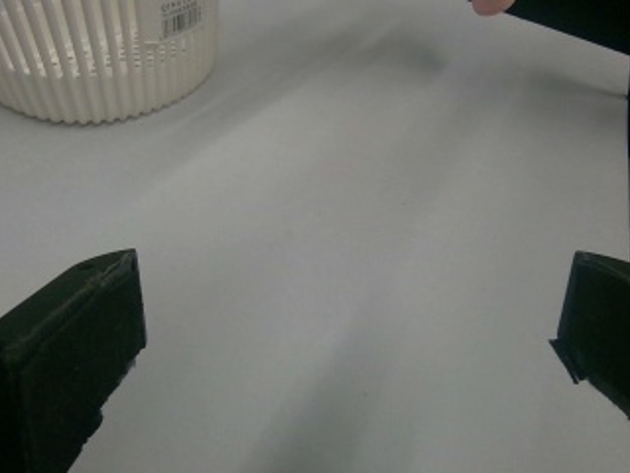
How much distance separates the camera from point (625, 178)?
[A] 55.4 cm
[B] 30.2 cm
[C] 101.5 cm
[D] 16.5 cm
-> B
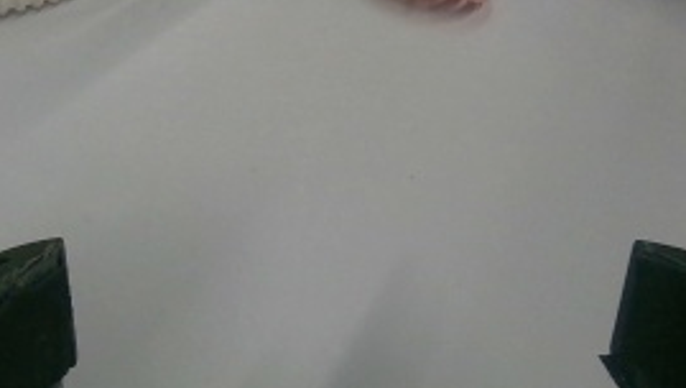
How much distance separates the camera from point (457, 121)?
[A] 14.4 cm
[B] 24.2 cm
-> B
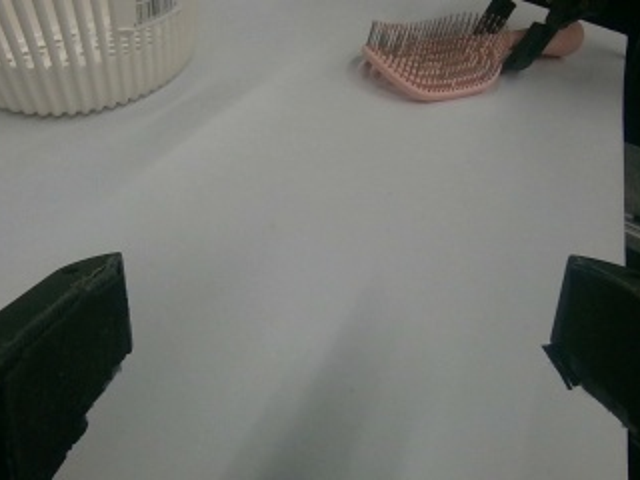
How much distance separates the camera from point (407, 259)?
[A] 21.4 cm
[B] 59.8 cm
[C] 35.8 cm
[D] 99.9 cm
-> A
